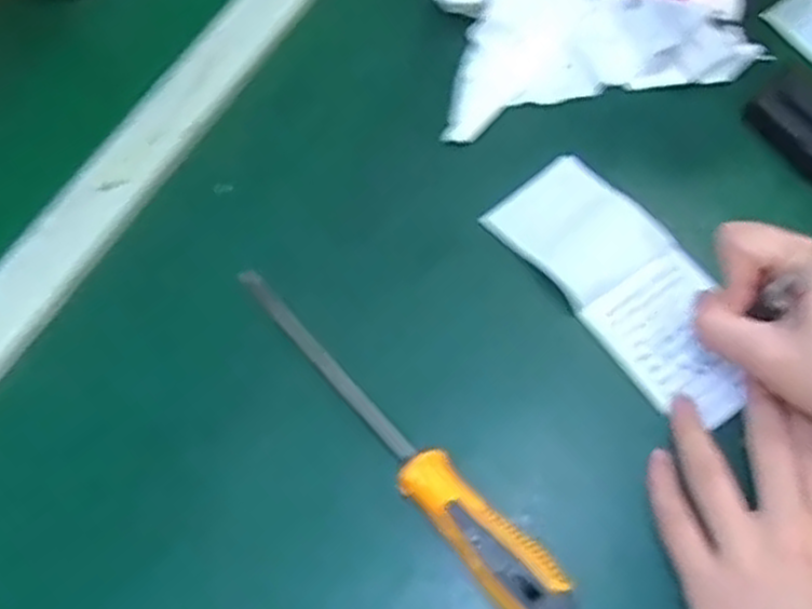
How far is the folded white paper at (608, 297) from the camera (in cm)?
45.0
